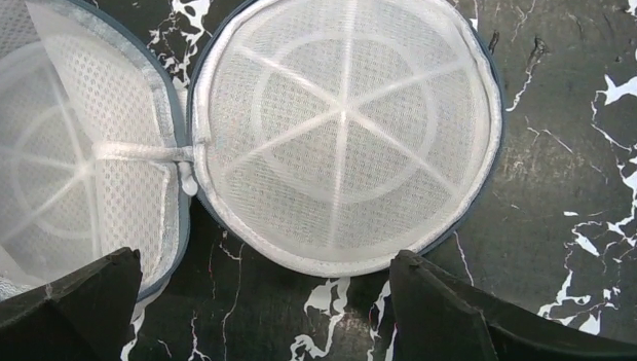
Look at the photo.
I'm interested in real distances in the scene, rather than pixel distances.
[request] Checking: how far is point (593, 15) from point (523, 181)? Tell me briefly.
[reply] 8.8 cm
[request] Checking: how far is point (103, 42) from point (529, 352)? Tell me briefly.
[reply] 21.6 cm
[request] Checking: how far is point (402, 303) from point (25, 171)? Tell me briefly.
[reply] 26.9 cm
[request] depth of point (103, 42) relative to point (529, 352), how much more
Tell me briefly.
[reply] 14.2 cm, approximately.
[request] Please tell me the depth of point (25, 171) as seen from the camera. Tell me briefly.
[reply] I'd estimate 28.1 cm.
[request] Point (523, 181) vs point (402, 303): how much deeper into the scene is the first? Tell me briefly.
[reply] About 10.0 cm.
